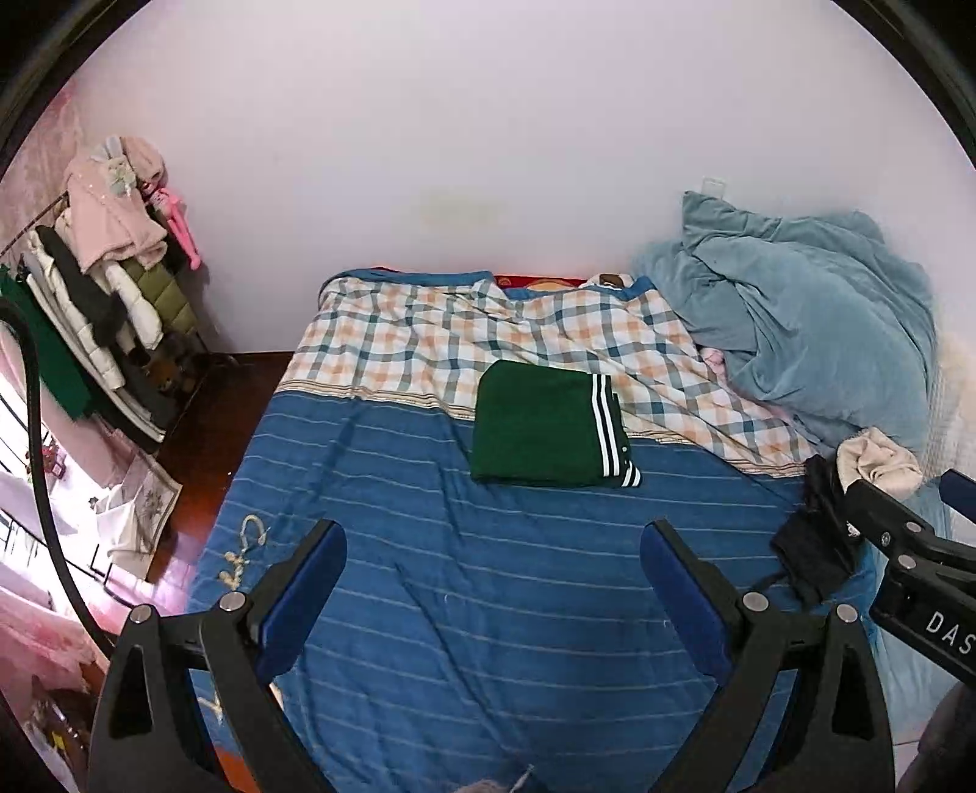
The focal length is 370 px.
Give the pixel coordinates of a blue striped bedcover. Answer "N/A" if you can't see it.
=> [488, 610]
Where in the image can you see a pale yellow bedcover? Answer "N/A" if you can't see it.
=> N/A
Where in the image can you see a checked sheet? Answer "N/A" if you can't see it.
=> [427, 329]
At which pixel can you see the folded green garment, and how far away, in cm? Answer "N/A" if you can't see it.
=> [537, 424], 76.2 cm
